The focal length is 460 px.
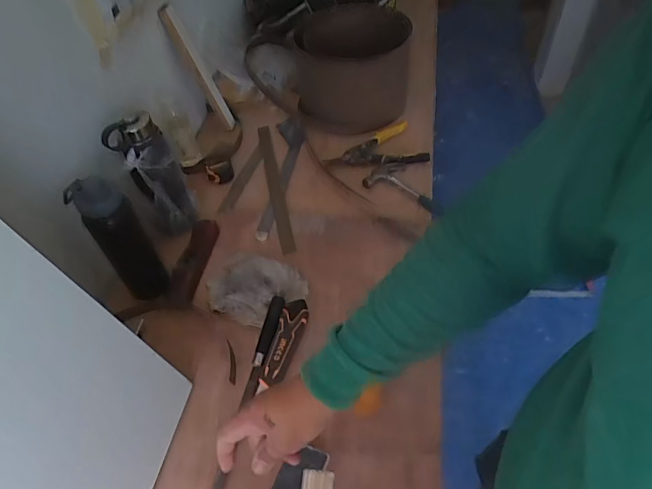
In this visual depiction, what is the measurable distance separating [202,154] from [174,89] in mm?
172

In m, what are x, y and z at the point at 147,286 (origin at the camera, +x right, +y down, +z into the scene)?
(-0.327, 0.078, 0.851)

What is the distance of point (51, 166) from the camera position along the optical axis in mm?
746

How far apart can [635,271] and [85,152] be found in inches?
31.80

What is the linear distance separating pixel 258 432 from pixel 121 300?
45.8 cm

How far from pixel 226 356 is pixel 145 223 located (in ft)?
1.06

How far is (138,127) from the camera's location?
0.84 m

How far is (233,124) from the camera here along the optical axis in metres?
1.20

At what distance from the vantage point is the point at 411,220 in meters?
0.98

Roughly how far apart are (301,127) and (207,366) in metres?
0.72

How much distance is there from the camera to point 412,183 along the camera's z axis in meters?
1.06

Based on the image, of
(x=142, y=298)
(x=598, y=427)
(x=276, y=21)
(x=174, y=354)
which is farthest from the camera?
(x=276, y=21)

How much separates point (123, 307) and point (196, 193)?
0.34 m

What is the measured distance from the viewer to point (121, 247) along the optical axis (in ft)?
2.57

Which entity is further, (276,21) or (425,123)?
(276,21)

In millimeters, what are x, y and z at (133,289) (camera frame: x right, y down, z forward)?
(-349, 82, 838)

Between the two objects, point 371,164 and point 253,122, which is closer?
point 371,164

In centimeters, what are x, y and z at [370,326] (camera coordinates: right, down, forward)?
(4.3, 7.8, 44.1)

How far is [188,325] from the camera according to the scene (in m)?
0.79

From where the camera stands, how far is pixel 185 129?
1101mm

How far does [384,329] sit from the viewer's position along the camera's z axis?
17.21 inches

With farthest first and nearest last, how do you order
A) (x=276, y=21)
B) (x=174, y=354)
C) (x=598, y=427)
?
(x=276, y=21)
(x=174, y=354)
(x=598, y=427)

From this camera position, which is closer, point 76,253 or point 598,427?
point 598,427
